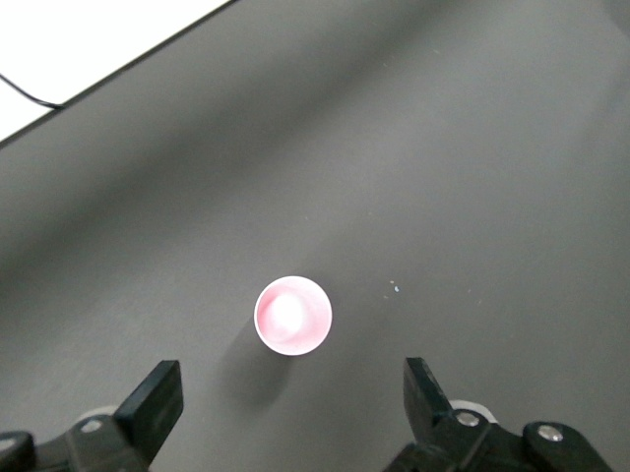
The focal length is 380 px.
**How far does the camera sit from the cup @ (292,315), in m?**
Depth: 0.403 metres.

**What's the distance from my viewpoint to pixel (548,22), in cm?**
About 72.1 centimetres.

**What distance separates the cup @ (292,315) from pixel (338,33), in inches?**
They're about 16.9 inches apart.

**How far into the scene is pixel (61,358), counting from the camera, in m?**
That's 0.376 metres.

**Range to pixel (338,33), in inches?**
Estimated at 22.6 inches.

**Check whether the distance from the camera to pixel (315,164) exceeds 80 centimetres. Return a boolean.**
false

